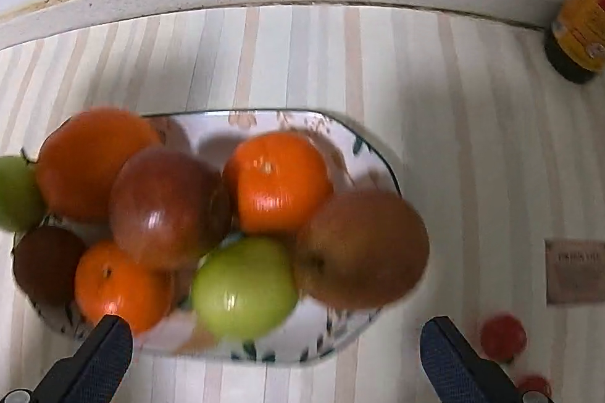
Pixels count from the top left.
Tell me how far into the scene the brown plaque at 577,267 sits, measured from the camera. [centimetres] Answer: 21.4 centimetres.
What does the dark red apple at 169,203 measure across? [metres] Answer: 0.062 metres, roughly.
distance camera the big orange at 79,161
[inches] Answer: Around 7.6 inches.
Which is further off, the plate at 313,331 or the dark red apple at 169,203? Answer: Farther: the plate
